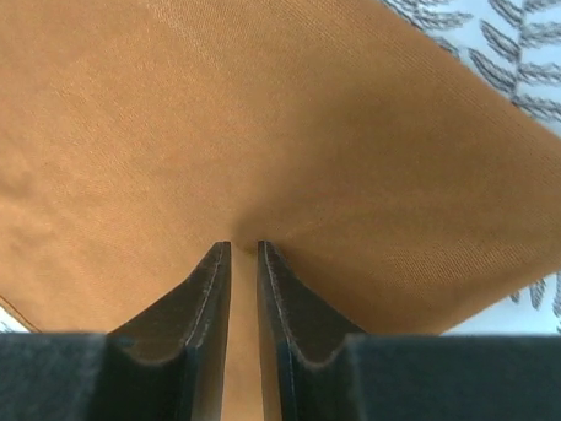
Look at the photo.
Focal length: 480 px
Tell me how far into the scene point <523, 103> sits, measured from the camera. 0.104 m
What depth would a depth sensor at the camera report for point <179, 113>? 0.141 m
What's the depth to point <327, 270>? 0.144 m
